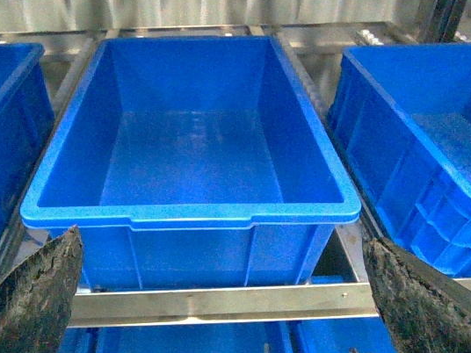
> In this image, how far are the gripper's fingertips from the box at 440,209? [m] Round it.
0.42
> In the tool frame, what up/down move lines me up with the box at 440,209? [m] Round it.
0.18 down
